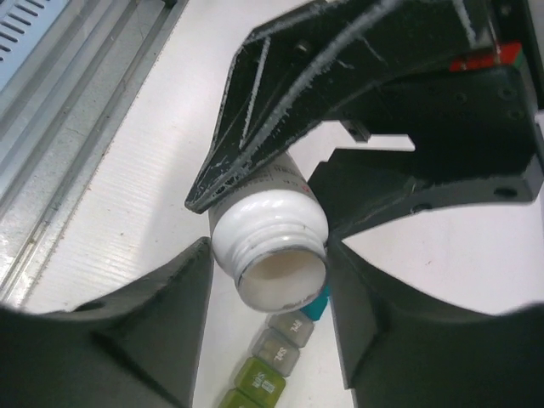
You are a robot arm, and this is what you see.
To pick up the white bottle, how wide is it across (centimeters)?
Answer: 4.6 cm
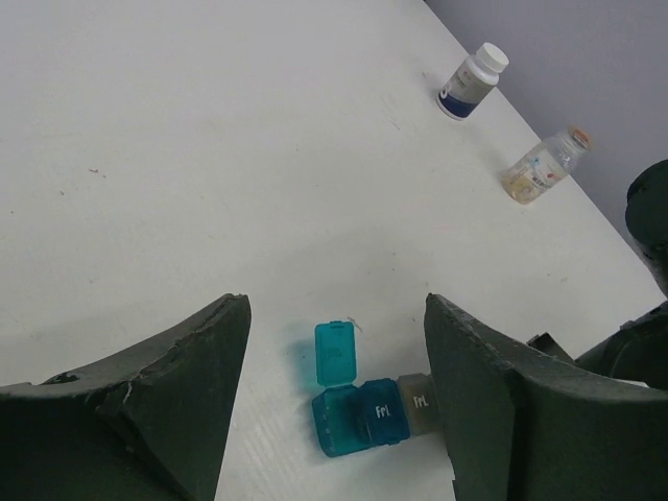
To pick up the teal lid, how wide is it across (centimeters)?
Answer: 2.6 cm
